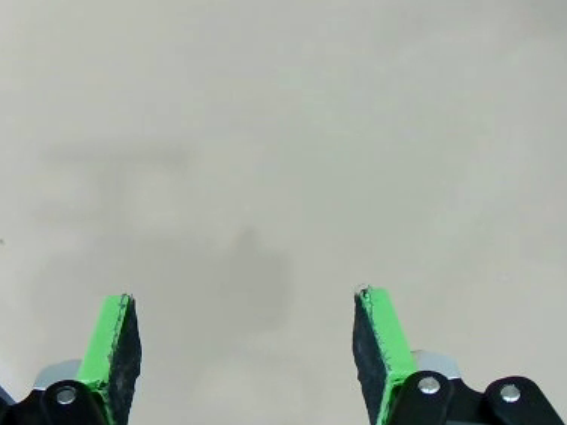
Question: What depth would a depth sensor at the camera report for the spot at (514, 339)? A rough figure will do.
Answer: 0.33 metres.

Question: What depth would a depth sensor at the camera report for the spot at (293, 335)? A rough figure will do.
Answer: 0.32 metres.

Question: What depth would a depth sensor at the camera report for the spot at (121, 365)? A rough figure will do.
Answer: 0.12 metres.

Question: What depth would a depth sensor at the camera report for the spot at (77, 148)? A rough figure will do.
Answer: 0.29 metres.

